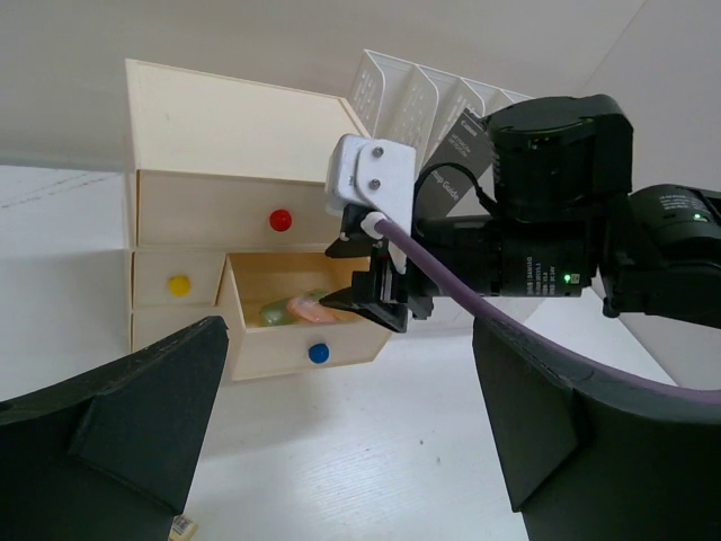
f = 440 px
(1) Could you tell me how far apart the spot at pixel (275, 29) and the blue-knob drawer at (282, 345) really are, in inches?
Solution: approx. 18.2 inches
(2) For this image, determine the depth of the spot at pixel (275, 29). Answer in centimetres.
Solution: approx. 60.5 centimetres
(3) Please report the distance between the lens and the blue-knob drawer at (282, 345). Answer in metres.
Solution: approx. 0.383 metres
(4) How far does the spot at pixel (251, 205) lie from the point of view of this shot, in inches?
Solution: approx. 14.3 inches
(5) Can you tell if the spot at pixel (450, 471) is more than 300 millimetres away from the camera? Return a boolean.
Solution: true
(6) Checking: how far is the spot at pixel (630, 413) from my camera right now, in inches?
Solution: approx. 2.5 inches
